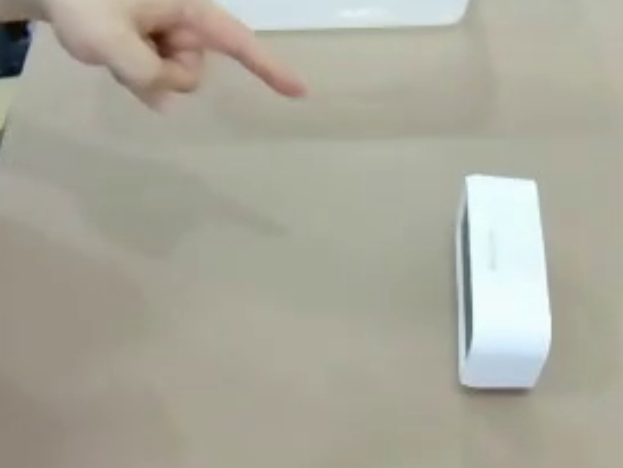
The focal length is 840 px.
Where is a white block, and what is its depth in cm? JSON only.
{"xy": [503, 318], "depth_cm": 48.5}
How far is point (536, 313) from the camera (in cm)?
48.4
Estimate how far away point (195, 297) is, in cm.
59.2
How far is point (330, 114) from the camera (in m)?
0.679
